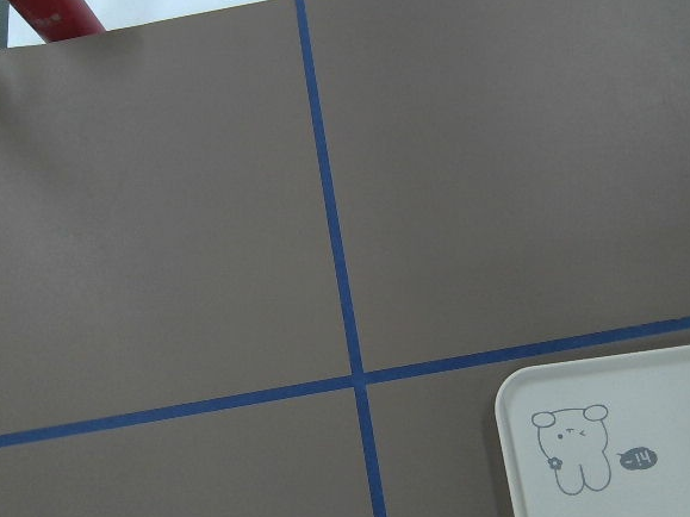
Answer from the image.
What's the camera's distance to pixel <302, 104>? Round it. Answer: approx. 54 cm
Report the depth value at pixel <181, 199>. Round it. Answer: approx. 52 cm
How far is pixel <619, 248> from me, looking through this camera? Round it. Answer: approx. 47 cm
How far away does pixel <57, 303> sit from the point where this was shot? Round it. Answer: approx. 50 cm
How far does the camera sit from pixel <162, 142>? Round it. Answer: approx. 54 cm
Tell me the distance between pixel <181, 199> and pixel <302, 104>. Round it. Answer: approx. 15 cm
